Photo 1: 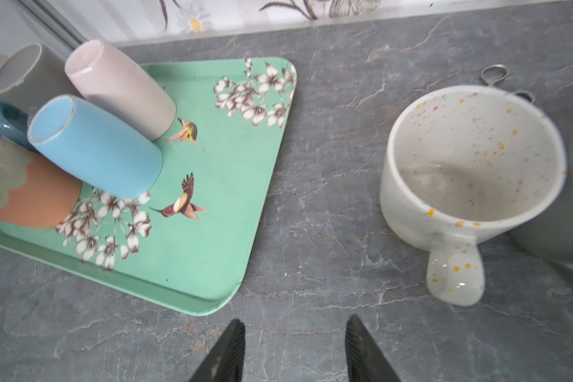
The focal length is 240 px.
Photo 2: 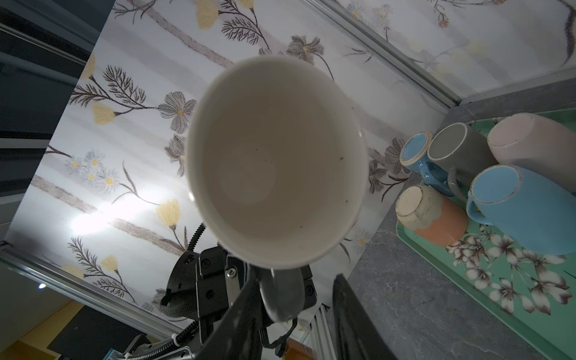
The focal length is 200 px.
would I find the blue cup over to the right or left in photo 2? Right.
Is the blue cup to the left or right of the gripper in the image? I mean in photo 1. Left.
